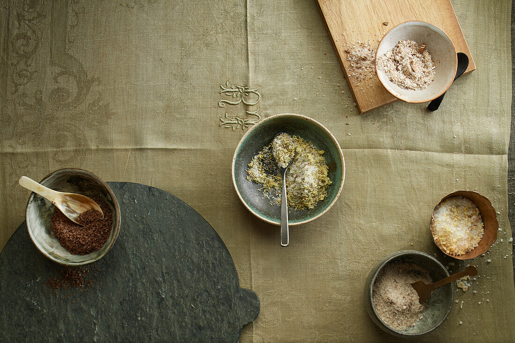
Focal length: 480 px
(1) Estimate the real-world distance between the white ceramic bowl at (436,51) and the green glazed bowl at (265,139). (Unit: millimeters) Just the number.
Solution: 248
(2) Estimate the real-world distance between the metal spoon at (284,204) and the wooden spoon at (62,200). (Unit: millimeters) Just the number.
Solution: 265
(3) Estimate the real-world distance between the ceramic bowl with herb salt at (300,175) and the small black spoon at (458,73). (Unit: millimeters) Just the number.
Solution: 246
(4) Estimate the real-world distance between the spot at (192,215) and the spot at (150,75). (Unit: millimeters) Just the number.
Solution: 199
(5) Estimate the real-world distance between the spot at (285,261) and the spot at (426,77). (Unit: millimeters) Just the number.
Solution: 299
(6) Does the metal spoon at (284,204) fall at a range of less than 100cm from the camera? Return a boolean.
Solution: true
